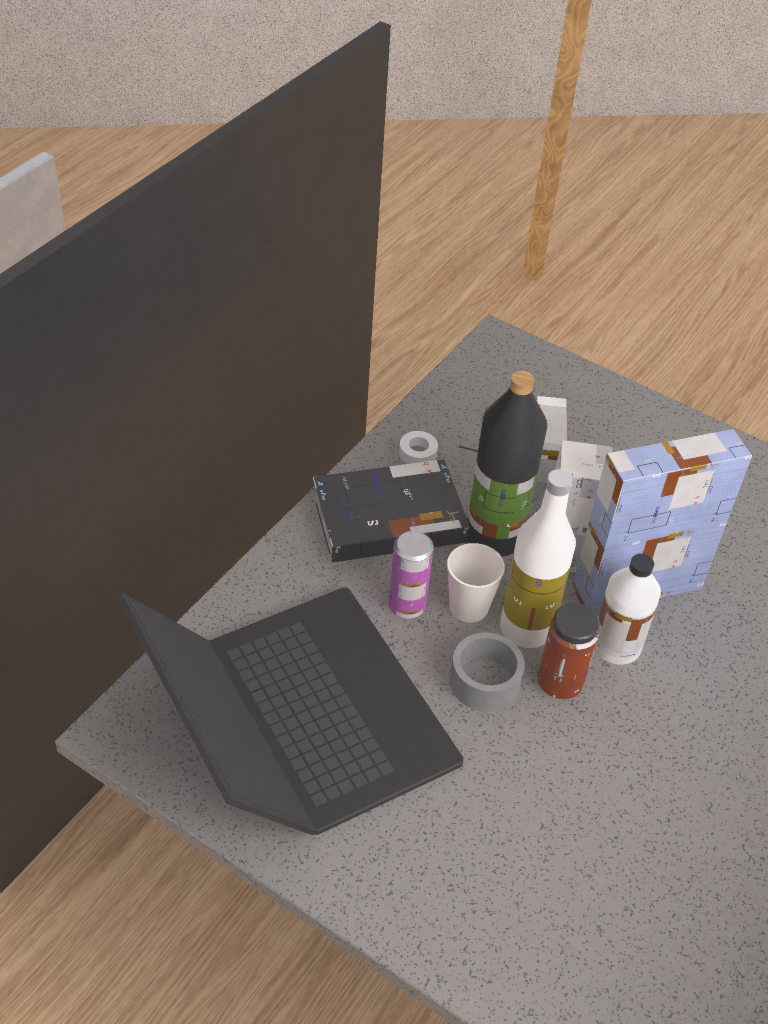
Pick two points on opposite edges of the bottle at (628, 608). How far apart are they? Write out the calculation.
Actual size: about 6.7 cm
Edge pixels: (603, 600), (652, 616)
Apparent size = sqrt((652 - 603)^2 + (616 - 600)^2) = 52 px
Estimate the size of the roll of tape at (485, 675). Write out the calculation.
Actual size: about 10.5 cm
Edge pixels: (477, 710), (495, 634)
Apparent size = sqrt((495 - 477)^2 + (710 - 634)^2) = 78 px
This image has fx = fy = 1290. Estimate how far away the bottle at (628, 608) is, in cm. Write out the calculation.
Depth = focal length * actual size / apparent size = 1290 * 6.7 / 52 = 166.2 cm
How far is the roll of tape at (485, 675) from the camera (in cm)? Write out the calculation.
Depth = focal length * actual size / apparent size = 1290 * 10.5 / 78 = 173.7 cm
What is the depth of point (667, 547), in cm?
176.6
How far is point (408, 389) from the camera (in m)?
3.18
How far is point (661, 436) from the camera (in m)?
2.08
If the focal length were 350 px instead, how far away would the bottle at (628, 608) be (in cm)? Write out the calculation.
Depth = focal length * actual size / apparent size = 350 * 6.7 / 52 = 45.1 cm
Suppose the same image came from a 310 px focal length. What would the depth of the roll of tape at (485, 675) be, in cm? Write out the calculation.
Depth = focal length * actual size / apparent size = 310 * 10.5 / 78 = 41.7 cm
